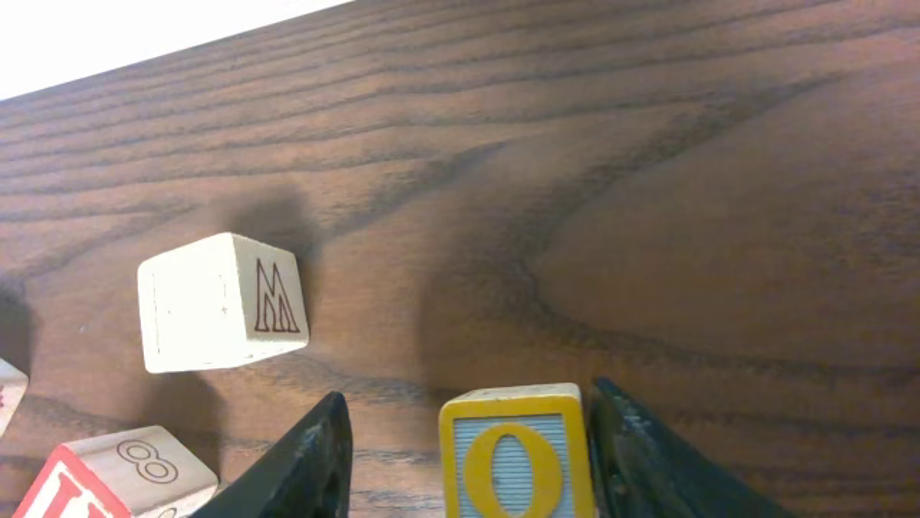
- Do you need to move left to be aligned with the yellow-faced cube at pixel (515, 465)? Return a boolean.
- false
